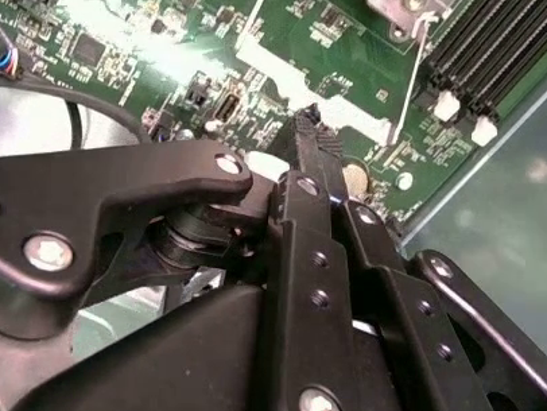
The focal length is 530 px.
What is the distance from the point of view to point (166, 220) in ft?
0.36

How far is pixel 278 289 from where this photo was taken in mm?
84

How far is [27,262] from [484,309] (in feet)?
0.30

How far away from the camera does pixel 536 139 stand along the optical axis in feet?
0.69

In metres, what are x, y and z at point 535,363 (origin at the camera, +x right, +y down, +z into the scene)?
(0.050, 0.030, 0.104)

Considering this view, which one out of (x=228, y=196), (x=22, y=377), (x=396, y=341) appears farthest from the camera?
(x=228, y=196)

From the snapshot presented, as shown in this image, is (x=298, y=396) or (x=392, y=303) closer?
(x=298, y=396)

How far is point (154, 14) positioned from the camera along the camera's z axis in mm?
203

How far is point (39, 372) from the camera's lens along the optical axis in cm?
6.6

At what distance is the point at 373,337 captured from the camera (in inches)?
3.77

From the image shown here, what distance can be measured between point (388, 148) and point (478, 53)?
0.05m

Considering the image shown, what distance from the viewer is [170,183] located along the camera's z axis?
0.10 metres

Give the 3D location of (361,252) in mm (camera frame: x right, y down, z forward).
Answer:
(18, 10, 112)

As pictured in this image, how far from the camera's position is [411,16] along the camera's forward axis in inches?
7.92

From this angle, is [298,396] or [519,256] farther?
[519,256]

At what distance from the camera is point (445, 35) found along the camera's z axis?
209 mm

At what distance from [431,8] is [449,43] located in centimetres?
1.6

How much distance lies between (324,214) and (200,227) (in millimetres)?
28

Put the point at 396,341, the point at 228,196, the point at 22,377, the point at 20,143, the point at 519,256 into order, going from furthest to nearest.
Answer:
the point at 20,143, the point at 519,256, the point at 228,196, the point at 396,341, the point at 22,377

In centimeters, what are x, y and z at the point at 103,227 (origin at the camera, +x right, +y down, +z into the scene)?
(-2.8, 0.3, 8.6)

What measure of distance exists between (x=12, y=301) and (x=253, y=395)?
1.26 inches

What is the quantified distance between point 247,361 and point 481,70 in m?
0.18

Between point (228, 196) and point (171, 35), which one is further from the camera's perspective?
point (171, 35)
